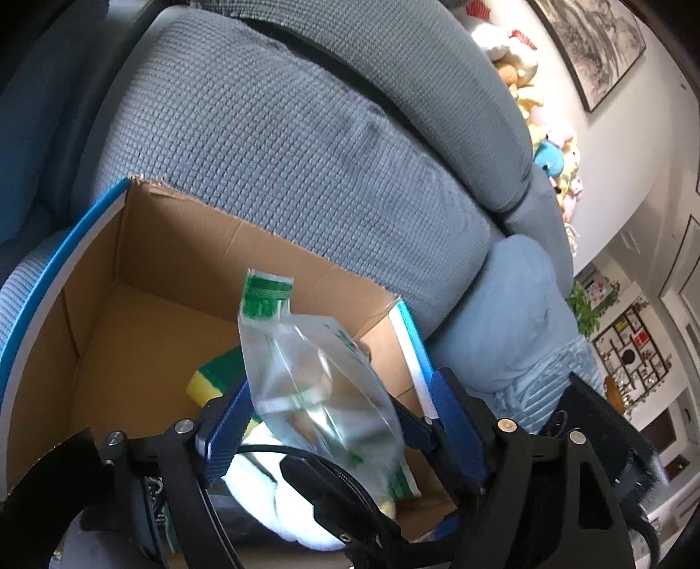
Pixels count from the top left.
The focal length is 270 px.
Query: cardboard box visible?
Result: Yes.
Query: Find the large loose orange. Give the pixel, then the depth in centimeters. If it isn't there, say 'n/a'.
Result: n/a
